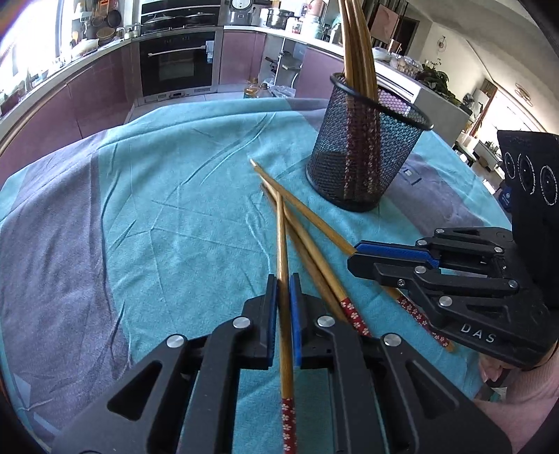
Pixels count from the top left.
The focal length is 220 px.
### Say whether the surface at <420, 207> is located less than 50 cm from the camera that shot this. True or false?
true

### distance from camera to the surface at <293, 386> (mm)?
around 90 mm

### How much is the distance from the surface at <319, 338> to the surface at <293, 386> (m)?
around 0.045 m

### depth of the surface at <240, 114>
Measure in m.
around 0.240 m

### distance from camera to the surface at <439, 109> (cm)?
around 63.3 cm

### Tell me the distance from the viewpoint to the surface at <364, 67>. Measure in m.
around 0.131 m

